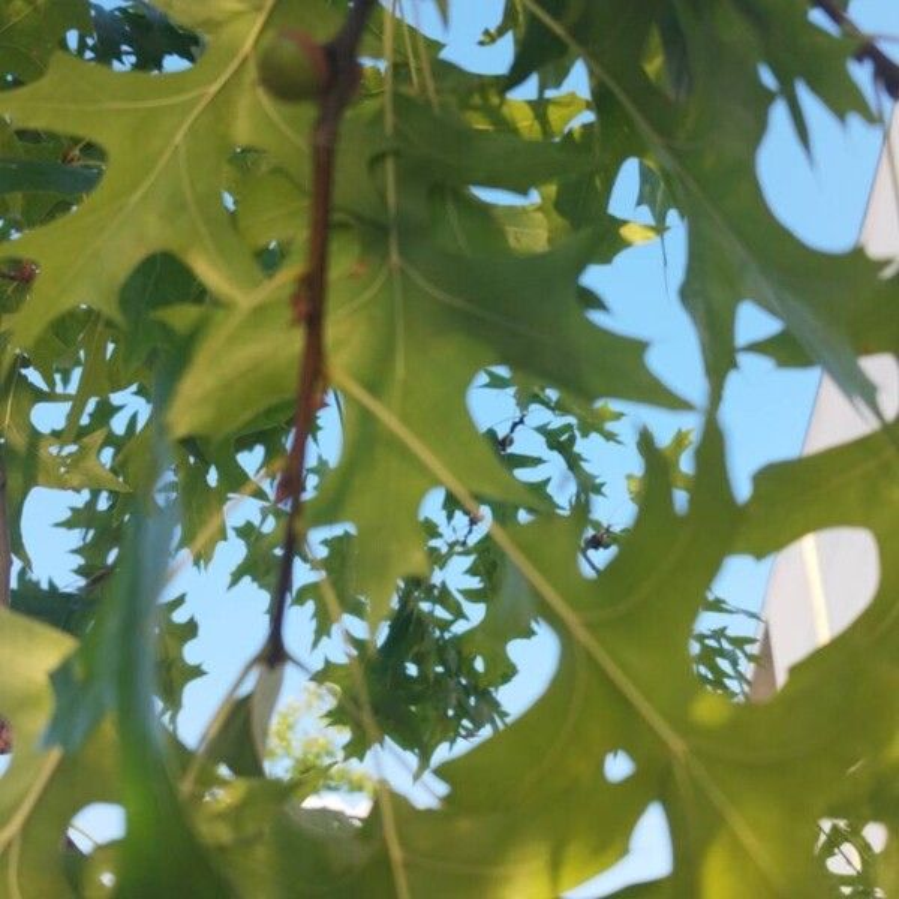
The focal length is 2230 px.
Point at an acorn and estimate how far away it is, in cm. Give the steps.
Location: (292, 66)
Opposite edges: (265, 41), (321, 93)
Apparent size = √((321 − 265)² + (93 − 41)²) = 76 px
Physical size ≈ 1.2 cm
Depth = focal length × physical size ÷ apparent size = 2230 × 1.2 ÷ 76 = 35.2 cm
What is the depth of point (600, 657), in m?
0.410
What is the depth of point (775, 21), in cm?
43.7
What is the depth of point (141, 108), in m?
0.462
